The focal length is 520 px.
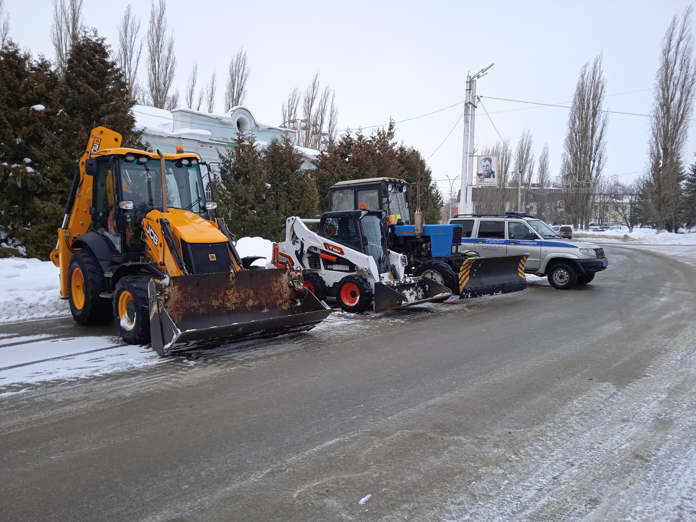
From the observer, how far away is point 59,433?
4.36 metres

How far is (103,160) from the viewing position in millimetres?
8594

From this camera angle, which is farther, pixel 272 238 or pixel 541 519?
pixel 272 238

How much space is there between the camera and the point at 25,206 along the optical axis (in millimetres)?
14852

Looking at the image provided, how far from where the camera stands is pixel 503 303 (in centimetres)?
1182

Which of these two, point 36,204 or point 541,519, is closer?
point 541,519

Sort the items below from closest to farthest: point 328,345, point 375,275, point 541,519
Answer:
point 541,519, point 328,345, point 375,275

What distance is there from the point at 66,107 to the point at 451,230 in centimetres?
1171

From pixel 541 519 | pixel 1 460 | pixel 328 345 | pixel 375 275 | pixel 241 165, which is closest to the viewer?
pixel 541 519

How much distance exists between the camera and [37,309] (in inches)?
387

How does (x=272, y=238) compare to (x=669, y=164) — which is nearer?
(x=272, y=238)

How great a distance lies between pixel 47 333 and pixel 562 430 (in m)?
7.44

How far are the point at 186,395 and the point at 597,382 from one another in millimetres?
4479

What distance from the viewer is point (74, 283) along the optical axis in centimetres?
901

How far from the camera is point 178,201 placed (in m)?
8.67

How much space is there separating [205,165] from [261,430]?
5.80 m

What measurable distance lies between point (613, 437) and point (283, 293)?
4957 millimetres

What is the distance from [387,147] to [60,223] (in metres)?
16.1

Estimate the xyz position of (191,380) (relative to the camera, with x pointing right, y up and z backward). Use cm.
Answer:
(-174, -133, -583)

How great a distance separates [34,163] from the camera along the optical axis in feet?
48.9

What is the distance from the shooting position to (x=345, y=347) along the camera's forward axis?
7.45 m

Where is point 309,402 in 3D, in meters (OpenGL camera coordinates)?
(-0.38, -1.39, -5.14)

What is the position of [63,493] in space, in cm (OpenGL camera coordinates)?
(-185, -151, -340)
